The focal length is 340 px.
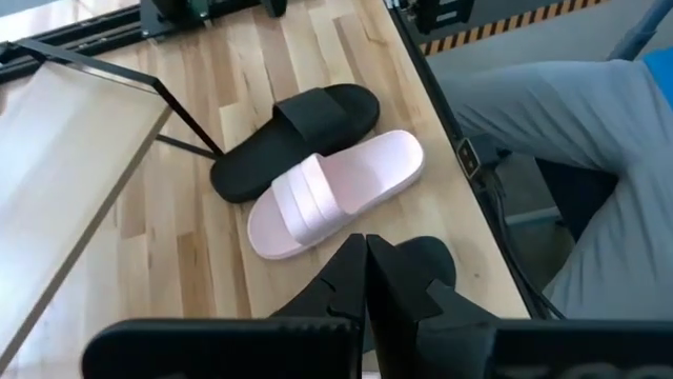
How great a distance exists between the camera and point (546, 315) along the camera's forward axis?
15.37 inches

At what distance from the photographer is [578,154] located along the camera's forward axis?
2.075 feet

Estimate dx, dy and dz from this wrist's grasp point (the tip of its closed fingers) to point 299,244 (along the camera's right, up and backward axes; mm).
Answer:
(-60, -46, -319)

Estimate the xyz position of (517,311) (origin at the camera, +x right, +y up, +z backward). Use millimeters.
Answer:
(207, -137, -392)

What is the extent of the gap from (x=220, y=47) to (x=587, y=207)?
0.713 m

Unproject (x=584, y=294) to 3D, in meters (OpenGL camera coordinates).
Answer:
(0.355, -0.146, -0.487)

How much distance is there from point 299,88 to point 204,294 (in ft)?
1.099

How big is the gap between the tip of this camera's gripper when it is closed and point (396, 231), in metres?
0.341

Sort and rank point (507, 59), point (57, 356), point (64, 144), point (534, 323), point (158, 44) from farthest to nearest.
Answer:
point (507, 59) > point (158, 44) > point (57, 356) > point (64, 144) > point (534, 323)

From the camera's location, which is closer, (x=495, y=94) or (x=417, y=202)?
(x=417, y=202)

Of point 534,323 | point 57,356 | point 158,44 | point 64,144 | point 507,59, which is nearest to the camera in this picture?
point 534,323

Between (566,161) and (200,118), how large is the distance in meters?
0.680

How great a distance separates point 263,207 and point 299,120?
123 mm

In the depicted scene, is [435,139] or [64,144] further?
[435,139]

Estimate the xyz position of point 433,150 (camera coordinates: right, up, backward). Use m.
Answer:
(0.133, 0.060, -0.478)

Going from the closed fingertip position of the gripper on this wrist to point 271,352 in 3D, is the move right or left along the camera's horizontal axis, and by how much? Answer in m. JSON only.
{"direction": "left", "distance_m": 0.017}

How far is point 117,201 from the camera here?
1.667ft

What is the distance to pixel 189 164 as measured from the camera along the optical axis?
51.7 cm

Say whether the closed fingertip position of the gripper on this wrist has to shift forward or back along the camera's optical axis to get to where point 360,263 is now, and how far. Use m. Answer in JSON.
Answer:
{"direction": "back", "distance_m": 0.027}

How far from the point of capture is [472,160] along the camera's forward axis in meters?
0.424

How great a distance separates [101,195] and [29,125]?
0.481 ft

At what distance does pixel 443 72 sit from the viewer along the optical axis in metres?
1.551

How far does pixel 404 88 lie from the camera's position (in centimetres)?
52.2

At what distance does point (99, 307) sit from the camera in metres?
0.450

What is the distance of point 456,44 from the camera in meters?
1.580

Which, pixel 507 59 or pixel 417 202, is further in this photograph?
pixel 507 59

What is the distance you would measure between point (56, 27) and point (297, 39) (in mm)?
502
